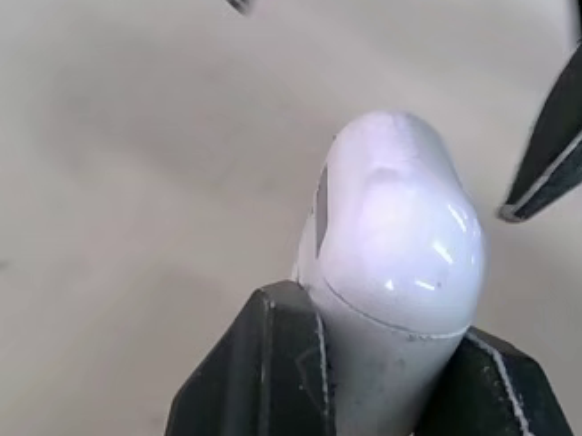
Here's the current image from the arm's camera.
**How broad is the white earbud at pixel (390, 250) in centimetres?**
2.0 cm

